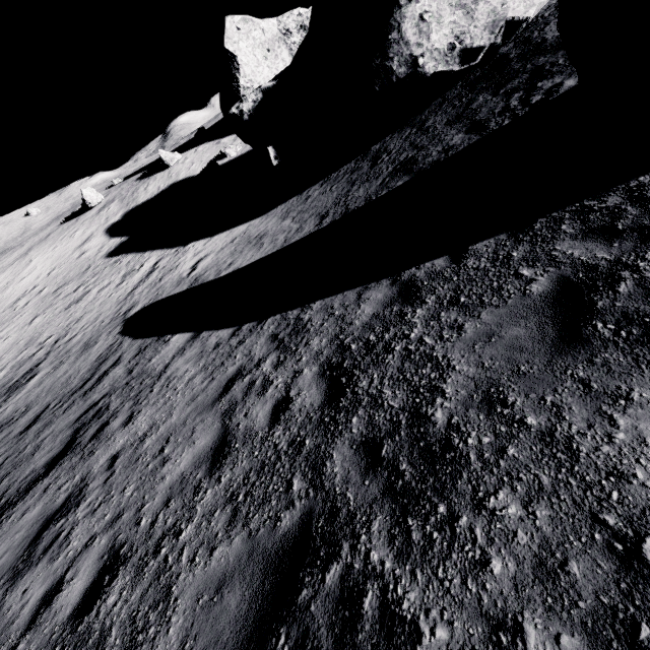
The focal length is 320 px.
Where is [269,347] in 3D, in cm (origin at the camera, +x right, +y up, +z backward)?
(-120, -50, -705)

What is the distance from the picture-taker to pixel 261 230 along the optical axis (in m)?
15.9

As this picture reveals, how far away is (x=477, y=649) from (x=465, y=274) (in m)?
4.46

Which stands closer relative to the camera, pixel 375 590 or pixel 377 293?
pixel 375 590

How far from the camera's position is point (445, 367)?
400 cm

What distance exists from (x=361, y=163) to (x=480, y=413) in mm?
14033

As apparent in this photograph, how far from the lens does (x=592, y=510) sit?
7.39ft

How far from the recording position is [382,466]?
11.3 ft

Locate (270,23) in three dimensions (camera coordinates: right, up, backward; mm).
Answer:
(-4655, 25799, -27844)

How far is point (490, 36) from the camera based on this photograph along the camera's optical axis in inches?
470

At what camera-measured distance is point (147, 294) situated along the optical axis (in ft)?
54.0

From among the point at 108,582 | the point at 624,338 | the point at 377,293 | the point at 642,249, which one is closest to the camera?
the point at 624,338

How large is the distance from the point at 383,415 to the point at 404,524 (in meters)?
1.28

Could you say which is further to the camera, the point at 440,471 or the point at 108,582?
the point at 108,582

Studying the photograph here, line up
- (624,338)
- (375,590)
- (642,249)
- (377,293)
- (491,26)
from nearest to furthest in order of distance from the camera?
(375,590)
(624,338)
(642,249)
(377,293)
(491,26)

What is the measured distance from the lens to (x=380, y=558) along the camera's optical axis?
2785 millimetres

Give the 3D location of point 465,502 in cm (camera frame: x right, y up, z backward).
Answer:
(119, -150, -274)

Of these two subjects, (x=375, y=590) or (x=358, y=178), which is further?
(x=358, y=178)

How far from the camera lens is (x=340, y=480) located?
361 centimetres

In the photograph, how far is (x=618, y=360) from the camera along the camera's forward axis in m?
2.93

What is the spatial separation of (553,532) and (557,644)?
611mm

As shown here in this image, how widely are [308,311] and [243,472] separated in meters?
3.76

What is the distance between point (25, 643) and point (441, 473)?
5.72 m
